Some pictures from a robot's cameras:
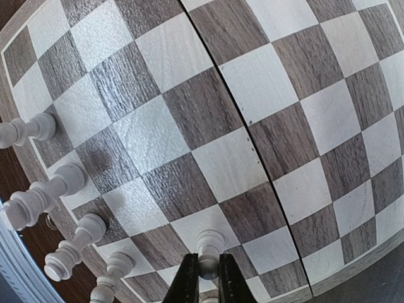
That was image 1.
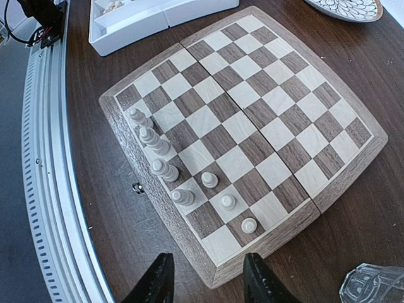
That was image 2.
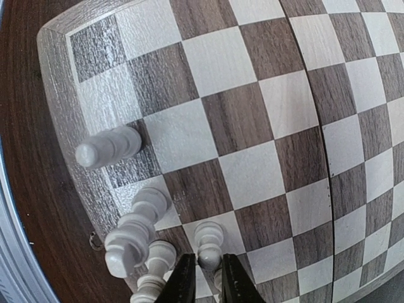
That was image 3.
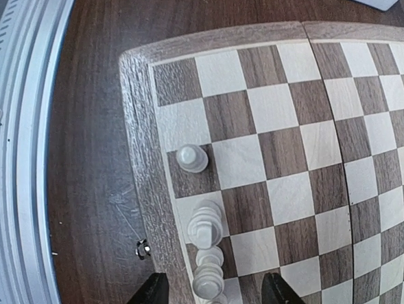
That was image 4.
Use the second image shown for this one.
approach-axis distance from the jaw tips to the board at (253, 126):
162 mm
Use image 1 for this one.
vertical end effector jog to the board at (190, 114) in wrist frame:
up by 63 mm
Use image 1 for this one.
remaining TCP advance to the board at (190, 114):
33 mm
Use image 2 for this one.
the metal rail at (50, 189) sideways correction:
left by 245 mm
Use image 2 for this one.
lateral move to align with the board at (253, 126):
right by 51 mm
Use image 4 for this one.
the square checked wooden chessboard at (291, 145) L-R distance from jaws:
right by 50 mm
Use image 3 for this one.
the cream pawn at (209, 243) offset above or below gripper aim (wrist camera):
up by 7 mm
